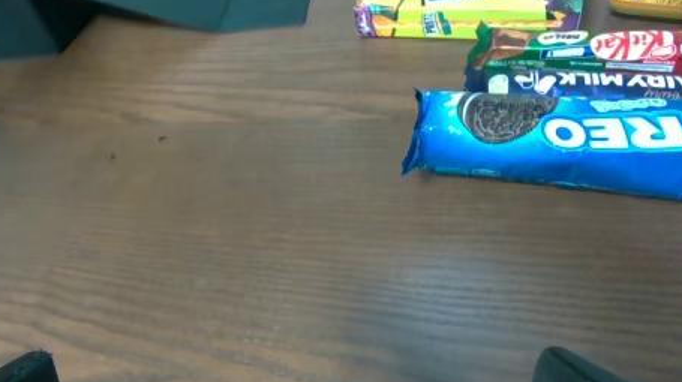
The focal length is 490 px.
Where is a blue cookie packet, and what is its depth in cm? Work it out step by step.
Location: (679, 150)
Edges: (587, 188), (590, 99)
Size in the image = √((590 - 587)² + (188 - 99)²) = 89 px
Physical size ≈ 4.2 cm
Distance from the camera = focal length · physical size / size in the image = 490 · 4.2 / 89 = 23.1 cm
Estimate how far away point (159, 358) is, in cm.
24.1
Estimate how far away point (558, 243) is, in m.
0.232
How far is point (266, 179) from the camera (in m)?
0.302
